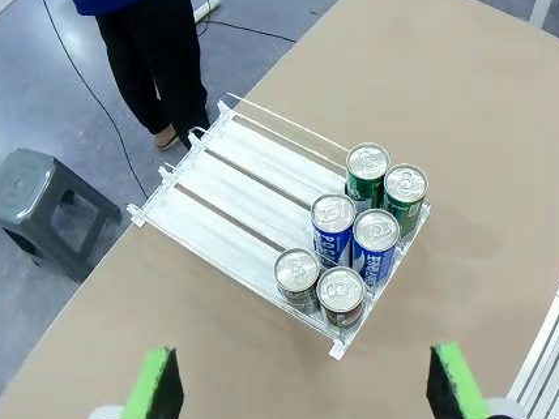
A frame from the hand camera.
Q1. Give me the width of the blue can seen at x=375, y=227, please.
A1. 4.6 cm

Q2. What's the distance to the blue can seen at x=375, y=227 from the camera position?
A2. 51.5 cm

